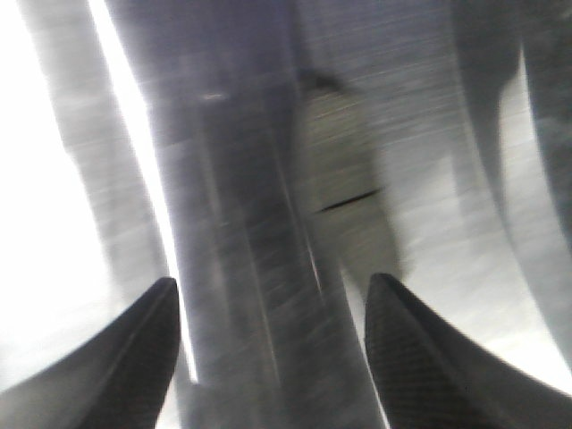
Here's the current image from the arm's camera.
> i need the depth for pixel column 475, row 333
21.8 cm
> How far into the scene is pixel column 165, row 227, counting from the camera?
21.5 cm
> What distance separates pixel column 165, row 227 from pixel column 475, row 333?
16.1 cm
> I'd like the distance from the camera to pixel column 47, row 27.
21.8 cm
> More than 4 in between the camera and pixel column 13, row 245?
yep
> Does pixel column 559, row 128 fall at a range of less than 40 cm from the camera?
yep
